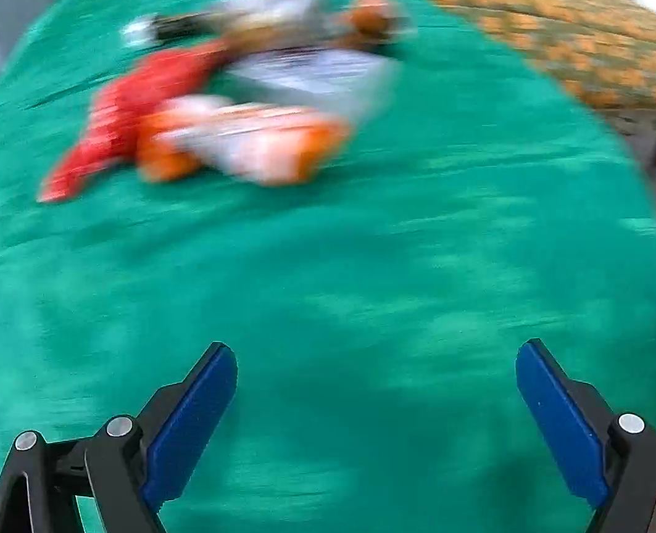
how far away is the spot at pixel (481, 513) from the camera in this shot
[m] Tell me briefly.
The z-distance from the camera to the spot at pixel (481, 513) is 0.100 m.
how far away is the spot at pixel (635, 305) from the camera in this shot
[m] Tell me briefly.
The z-distance from the camera to the spot at pixel (635, 305) is 0.142 m.
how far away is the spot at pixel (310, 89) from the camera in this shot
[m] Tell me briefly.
The z-distance from the camera to the spot at pixel (310, 89) is 0.197 m.
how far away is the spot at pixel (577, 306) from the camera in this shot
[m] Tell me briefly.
The z-distance from the camera to the spot at pixel (577, 306) is 0.144 m.
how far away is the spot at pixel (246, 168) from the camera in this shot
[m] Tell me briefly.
The z-distance from the camera to the spot at pixel (246, 168) is 0.172 m.
